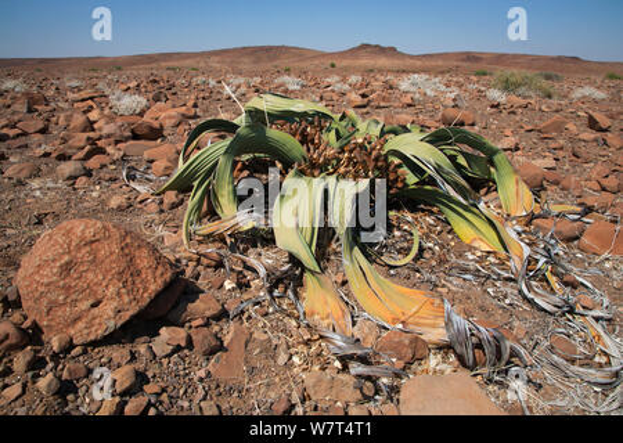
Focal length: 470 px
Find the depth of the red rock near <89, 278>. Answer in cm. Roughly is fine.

92 cm.

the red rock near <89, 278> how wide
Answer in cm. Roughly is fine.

30 cm.

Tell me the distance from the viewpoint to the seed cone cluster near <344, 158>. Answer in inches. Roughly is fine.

50 in.

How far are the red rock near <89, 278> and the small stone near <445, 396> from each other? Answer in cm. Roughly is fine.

72 cm.

